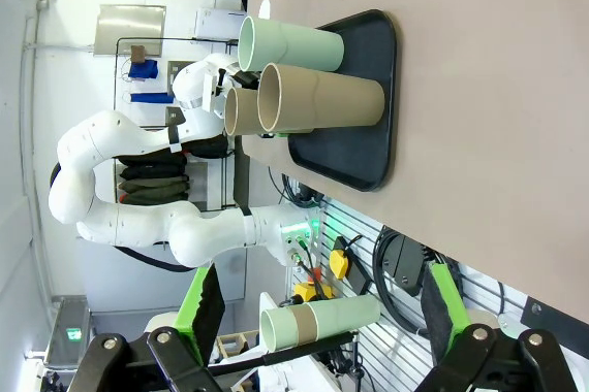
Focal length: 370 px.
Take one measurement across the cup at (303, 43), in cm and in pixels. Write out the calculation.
Real size ~ 16.9 cm
Endpoints: (239, 43), (342, 43)
Size in the image = 342 - 239 = 103 px
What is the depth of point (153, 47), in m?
3.910
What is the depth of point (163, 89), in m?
4.010
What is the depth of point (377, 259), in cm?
74.7
